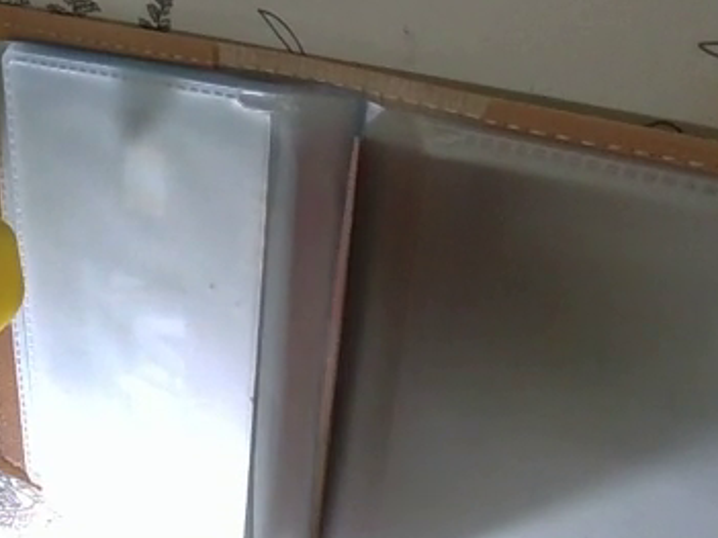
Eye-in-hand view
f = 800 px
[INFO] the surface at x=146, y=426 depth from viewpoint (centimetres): 14
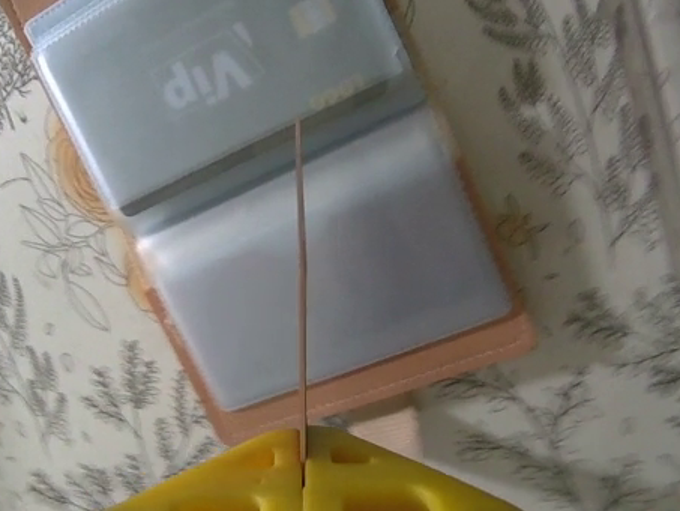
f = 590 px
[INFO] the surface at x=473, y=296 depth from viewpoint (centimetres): 17
